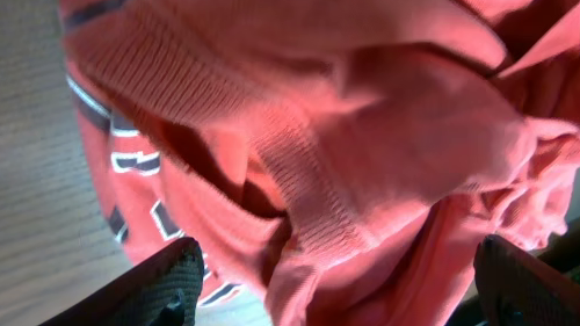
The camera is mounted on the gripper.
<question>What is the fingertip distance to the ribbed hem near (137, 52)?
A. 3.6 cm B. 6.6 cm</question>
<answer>B.</answer>
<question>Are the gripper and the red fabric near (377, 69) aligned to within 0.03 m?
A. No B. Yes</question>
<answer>A.</answer>
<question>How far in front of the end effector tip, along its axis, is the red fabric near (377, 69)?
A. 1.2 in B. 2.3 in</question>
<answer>A.</answer>
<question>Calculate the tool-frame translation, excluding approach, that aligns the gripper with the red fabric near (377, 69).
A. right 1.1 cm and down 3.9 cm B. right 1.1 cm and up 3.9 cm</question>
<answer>B.</answer>
